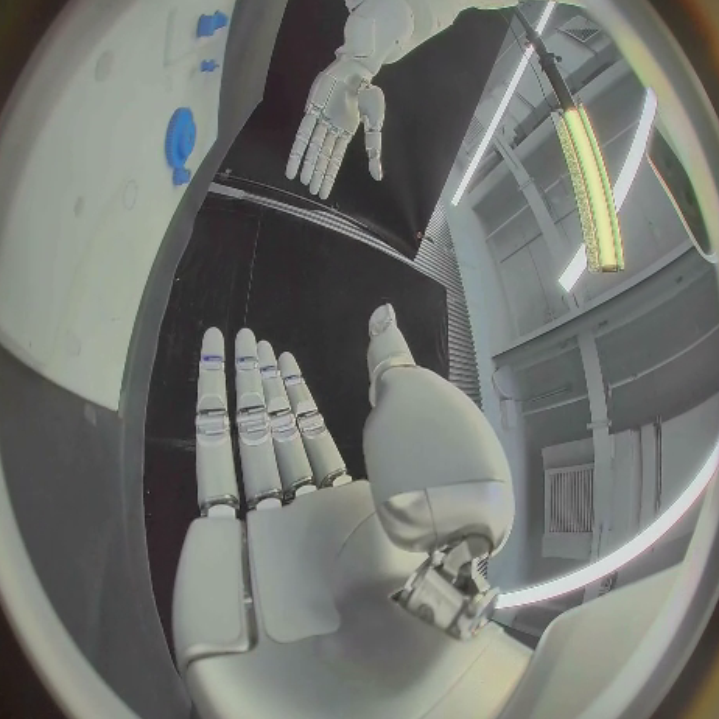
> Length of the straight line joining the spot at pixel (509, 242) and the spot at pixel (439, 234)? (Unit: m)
1.26
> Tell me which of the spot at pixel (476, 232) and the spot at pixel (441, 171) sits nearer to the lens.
spot at pixel (441, 171)
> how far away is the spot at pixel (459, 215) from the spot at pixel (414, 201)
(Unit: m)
1.43
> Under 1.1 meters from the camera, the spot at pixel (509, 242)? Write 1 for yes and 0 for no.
0
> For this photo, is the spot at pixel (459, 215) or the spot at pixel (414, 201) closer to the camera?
spot at pixel (414, 201)
